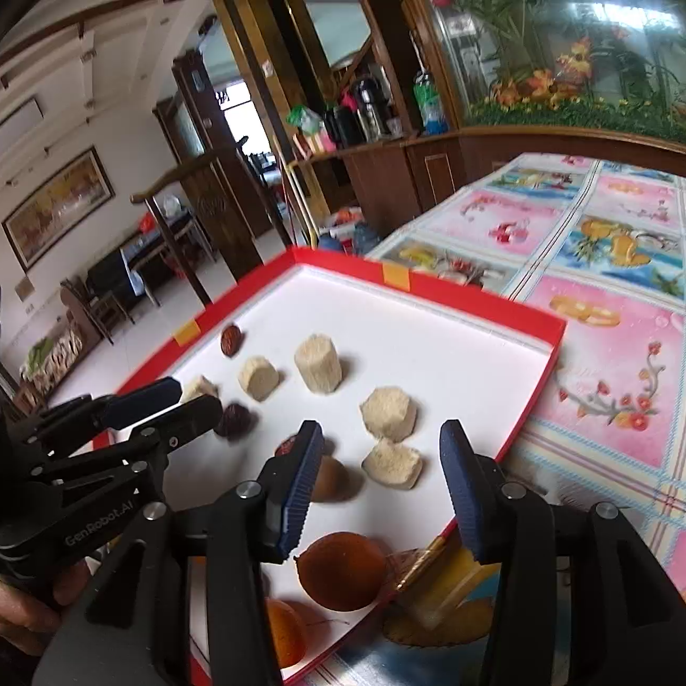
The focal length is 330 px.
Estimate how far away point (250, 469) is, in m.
0.16
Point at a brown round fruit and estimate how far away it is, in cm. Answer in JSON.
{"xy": [343, 568], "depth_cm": 9.3}
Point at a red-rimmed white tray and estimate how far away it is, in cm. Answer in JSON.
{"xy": [475, 355], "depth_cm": 18.3}
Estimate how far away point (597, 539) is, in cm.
5.3
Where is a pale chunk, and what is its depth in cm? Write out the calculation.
Position in the image: (389, 413)
Edge pixels: (369, 396), (410, 433)
Size in pixels = sqrt((410 - 369)^2 + (433 - 396)^2) = 55 px
True size ≈ 2.7 cm
Distance = focal length * true size / size in pixels = 330 * 2.7 / 55 = 16.2 cm
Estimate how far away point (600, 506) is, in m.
0.06
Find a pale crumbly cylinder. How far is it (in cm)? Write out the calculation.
Position in the image: (316, 358)
Edge pixels: (307, 339), (333, 391)
Size in pixels = sqrt((333 - 307)^2 + (391 - 339)^2) = 58 px
True size ≈ 3.4 cm
Distance = focal length * true size / size in pixels = 330 * 3.4 / 58 = 19.3 cm
